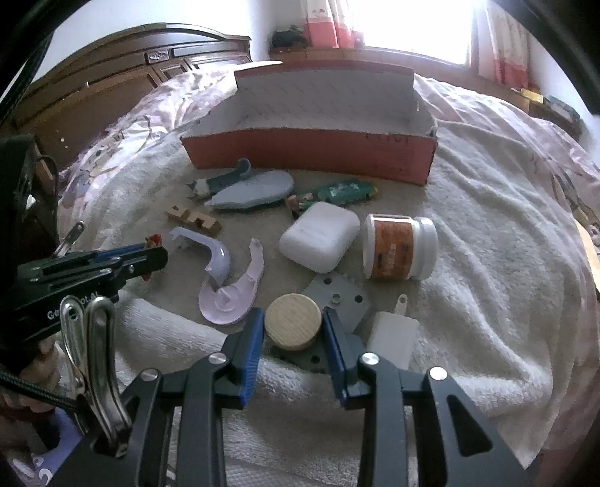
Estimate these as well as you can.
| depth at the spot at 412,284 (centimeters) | 13.7 |
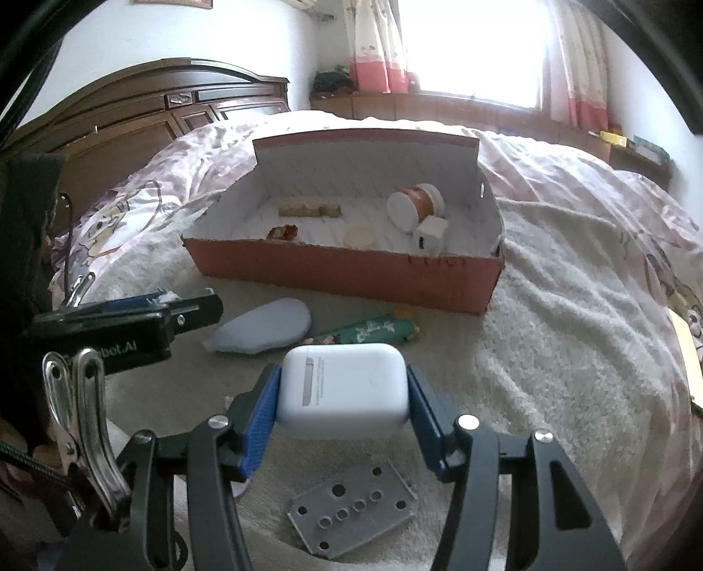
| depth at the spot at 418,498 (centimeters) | 11.0 |
